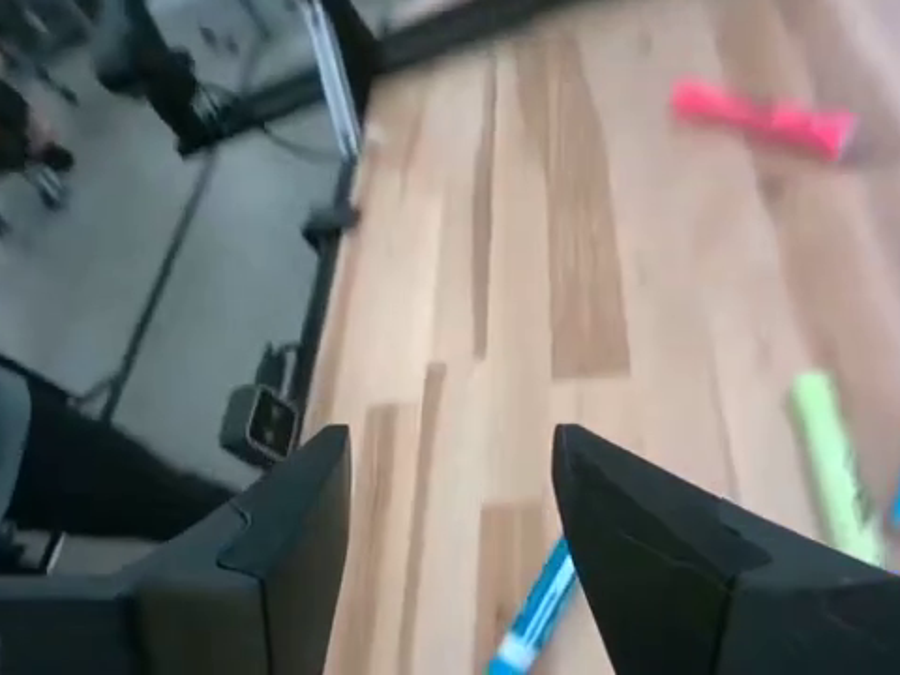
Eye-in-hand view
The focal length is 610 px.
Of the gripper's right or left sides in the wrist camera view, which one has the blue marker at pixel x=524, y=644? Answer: right
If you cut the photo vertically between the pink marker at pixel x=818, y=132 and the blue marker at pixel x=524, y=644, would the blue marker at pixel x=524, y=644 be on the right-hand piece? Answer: no
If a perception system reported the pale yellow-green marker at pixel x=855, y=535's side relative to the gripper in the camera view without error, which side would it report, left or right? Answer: right
